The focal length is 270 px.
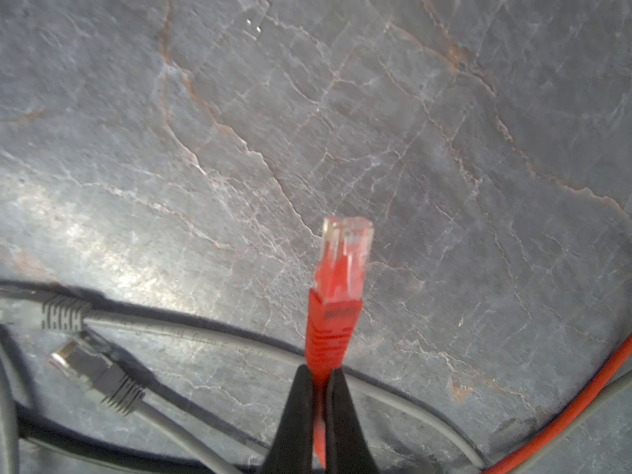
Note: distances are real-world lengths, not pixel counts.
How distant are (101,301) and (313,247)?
0.102m

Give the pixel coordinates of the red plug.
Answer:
(339, 279)

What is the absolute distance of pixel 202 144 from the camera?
0.373 feet

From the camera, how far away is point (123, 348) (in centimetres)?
13.3

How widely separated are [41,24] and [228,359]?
0.152 metres

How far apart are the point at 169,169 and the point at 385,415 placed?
17.9 centimetres

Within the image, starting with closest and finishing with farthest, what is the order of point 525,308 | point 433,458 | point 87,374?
1. point 87,374
2. point 525,308
3. point 433,458

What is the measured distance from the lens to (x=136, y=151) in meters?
0.111

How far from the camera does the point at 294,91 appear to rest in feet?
0.373

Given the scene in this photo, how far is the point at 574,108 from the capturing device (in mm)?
136

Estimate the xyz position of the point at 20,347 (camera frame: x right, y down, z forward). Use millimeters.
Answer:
(-137, 48, 125)

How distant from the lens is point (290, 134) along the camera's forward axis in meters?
0.118

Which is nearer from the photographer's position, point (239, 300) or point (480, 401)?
point (239, 300)

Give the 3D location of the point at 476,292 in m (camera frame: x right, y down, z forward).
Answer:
(0.093, 0.030, 0.157)

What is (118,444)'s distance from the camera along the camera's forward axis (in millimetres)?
147

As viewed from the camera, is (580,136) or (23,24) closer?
(23,24)

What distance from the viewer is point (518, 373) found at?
0.588ft

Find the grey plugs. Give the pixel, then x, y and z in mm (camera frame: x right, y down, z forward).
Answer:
(23,314), at (-123, 30, 112)

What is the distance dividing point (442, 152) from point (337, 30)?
72 millimetres
